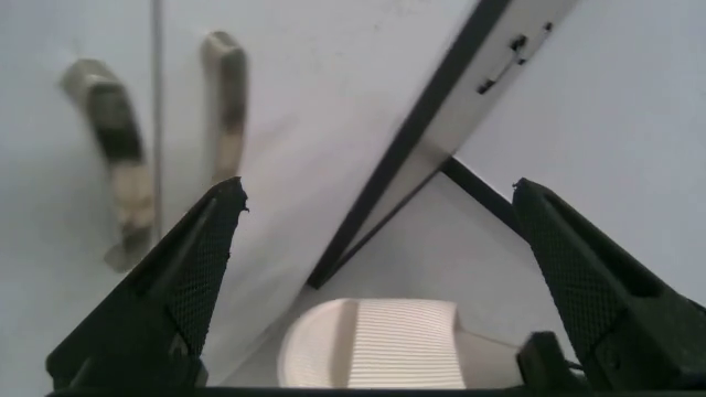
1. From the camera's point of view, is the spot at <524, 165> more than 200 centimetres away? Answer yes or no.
no
